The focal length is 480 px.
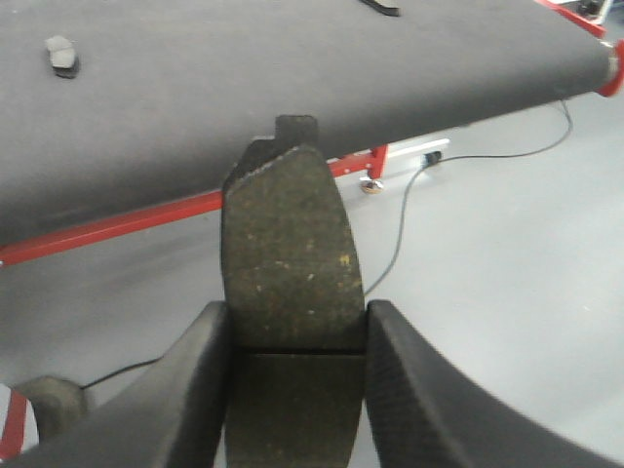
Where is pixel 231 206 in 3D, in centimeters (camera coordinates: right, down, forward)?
(-1.6, -0.2, 11.6)

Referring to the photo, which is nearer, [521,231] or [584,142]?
[521,231]

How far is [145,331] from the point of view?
1.323 meters

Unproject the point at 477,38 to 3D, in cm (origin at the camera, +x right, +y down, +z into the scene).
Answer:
(28.9, -28.3, 78.4)

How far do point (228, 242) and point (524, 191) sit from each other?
6.228 feet

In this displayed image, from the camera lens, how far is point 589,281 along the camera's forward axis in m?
1.506

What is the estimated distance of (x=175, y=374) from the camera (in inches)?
3.35

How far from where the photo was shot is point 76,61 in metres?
0.675

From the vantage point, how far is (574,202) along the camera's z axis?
1.775 metres

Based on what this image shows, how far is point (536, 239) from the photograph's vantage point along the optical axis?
1.628 meters

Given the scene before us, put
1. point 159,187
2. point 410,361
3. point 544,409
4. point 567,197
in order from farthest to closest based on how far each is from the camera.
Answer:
point 567,197 > point 544,409 > point 159,187 > point 410,361

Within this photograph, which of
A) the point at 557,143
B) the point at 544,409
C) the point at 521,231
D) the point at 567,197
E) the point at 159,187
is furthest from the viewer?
the point at 557,143

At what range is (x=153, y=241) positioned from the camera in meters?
1.562

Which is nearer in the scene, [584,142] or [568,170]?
[568,170]

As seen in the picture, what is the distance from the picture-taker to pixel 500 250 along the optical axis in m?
1.589

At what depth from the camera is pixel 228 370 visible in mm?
112

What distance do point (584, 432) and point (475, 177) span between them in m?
0.959

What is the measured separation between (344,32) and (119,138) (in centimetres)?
40.7

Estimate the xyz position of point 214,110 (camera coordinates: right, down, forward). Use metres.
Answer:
(-0.109, -0.131, 0.619)

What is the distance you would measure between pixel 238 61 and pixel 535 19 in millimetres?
534

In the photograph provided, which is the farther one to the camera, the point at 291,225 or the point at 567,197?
the point at 567,197

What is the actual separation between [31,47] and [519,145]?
1848 mm

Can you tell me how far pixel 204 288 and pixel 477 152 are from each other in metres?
1.236
